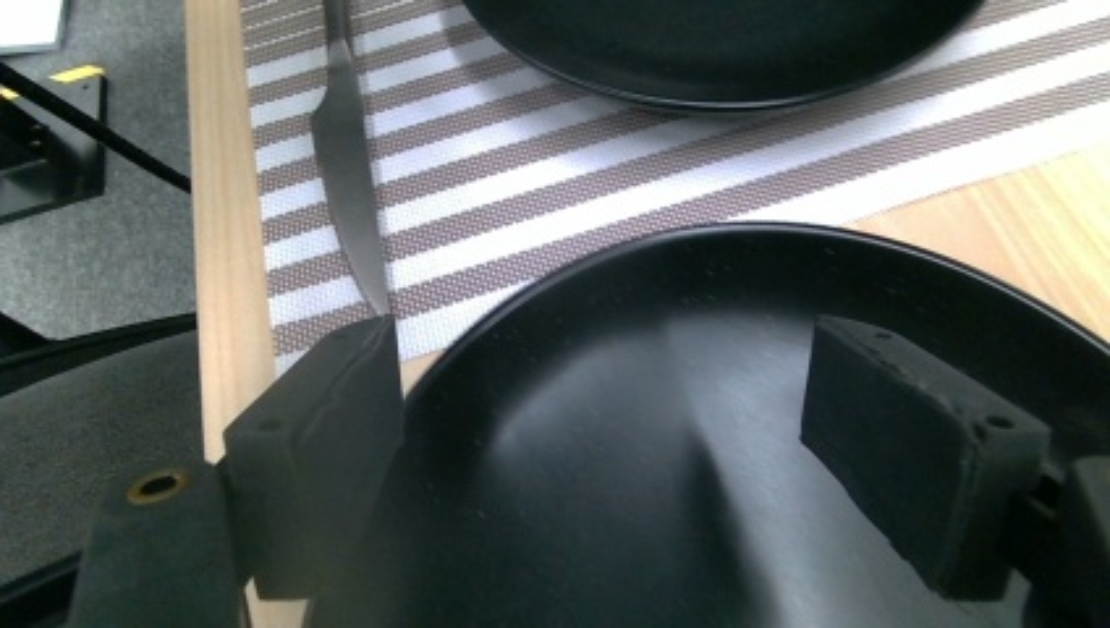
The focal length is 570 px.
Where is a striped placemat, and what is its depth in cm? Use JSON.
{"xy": [590, 171], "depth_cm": 20.7}
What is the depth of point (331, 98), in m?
0.226
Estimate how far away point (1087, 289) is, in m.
0.175
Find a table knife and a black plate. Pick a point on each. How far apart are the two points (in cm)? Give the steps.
Table knife: at (354, 171), depth ≈ 21.4 cm
Black plate: at (718, 43), depth ≈ 21.3 cm
Offset in the image plane ≈ 14.5 cm
Depth offset = 21.4 - 21.3 = 0.1 cm
Total distance = √(offset in the image plane² + depth offset²) = √(14.5² + 0.1²) = 14.5 cm
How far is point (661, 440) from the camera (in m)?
0.155
